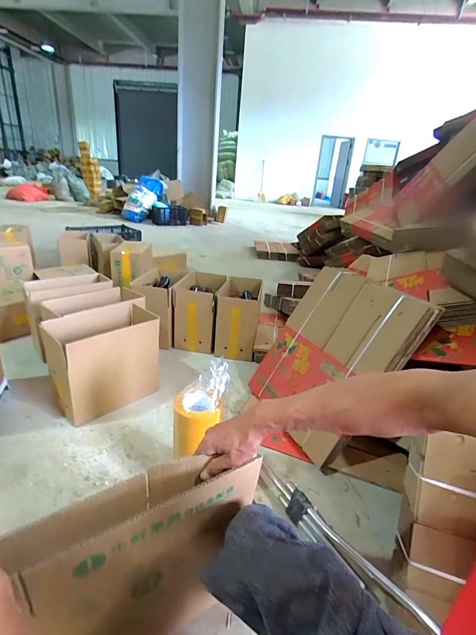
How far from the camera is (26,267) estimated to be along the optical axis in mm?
2144

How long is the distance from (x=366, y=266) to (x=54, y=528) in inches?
78.85

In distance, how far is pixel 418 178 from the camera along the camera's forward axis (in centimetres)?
214.5

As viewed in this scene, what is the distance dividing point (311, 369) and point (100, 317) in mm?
853

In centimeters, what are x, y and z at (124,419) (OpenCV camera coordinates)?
(-43.9, 39.4, 127.3)

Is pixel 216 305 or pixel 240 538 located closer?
pixel 240 538

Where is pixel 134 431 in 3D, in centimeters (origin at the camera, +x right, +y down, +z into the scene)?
(-38.8, 42.8, 123.7)

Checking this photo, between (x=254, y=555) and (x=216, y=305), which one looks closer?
(x=254, y=555)

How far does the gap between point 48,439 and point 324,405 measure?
106.7 centimetres

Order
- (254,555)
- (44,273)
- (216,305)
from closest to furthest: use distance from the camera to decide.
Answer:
(254,555) → (216,305) → (44,273)

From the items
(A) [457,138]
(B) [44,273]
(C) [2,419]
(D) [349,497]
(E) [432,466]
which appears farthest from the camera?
(B) [44,273]

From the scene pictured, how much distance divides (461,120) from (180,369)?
230.1 cm

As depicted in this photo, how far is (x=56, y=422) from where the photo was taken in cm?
121.7

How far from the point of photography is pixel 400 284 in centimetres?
142.9

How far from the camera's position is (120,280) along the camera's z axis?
2.347 meters

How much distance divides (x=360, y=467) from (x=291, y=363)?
0.460 m

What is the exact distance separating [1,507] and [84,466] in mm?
232

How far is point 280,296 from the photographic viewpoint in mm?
2284

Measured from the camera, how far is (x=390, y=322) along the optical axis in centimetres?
109.9

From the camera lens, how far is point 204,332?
68.99 inches

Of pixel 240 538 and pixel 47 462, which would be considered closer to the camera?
pixel 240 538

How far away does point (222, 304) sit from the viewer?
1.626 metres

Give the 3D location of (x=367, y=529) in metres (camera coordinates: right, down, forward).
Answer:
(0.369, 0.603, 0.934)
